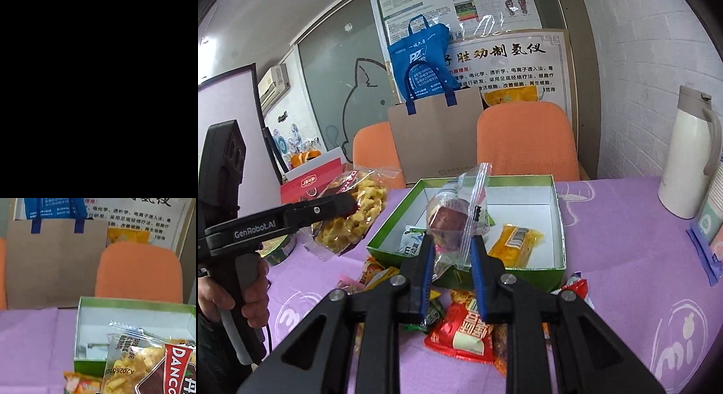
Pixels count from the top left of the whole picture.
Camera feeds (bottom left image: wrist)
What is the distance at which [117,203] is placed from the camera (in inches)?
39.20

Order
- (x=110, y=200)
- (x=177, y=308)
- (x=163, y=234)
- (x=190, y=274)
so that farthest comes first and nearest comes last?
(x=190, y=274), (x=163, y=234), (x=110, y=200), (x=177, y=308)

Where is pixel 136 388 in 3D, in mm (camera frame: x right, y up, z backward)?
(18, -46, -96)

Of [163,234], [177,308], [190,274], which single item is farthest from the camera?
[190,274]

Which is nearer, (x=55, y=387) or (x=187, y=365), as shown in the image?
(x=187, y=365)

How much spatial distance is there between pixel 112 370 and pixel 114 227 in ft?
3.364

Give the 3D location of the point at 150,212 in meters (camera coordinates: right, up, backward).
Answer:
(0.242, 0.449, -1.014)

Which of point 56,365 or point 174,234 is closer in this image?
point 56,365

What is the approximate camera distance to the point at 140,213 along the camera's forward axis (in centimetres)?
101.6

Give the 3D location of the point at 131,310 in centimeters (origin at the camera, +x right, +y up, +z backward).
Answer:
(7.6, -3.2, -46.6)

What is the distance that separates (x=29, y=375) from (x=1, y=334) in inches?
6.04

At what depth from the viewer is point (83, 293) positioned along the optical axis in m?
0.903

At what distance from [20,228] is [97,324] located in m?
0.558

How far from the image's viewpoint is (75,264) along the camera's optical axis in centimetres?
85.6

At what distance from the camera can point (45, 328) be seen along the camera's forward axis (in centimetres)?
45.4

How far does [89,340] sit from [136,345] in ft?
1.022

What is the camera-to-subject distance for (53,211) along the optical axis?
885mm

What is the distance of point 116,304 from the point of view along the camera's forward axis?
461 mm

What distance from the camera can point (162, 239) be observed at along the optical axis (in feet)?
3.569

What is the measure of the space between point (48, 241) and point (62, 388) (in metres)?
0.637

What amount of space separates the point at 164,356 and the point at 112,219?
1020 mm

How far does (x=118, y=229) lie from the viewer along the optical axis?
1049 mm

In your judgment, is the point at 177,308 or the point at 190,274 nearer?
the point at 177,308
